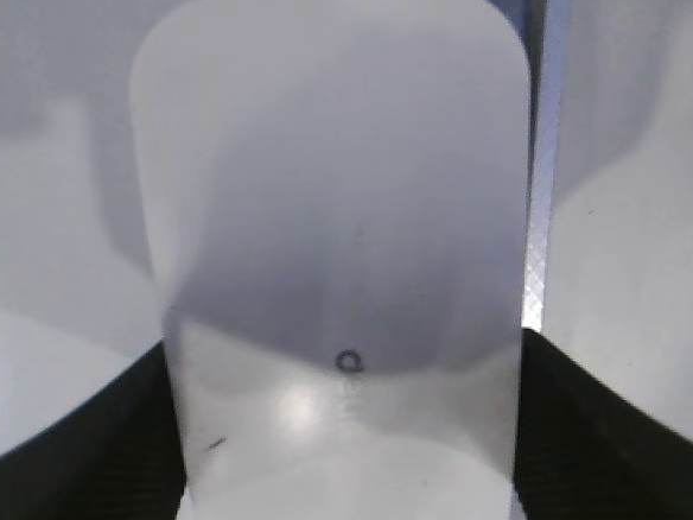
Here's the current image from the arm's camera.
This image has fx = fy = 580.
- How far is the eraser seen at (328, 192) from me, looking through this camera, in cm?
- 8.8 centimetres
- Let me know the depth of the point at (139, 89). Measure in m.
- 0.084 metres
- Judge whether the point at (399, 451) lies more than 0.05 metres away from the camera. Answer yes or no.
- yes
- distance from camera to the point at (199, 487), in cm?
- 10.7 centimetres
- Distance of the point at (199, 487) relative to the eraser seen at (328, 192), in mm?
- 59 millimetres
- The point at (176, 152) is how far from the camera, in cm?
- 8.6 centimetres
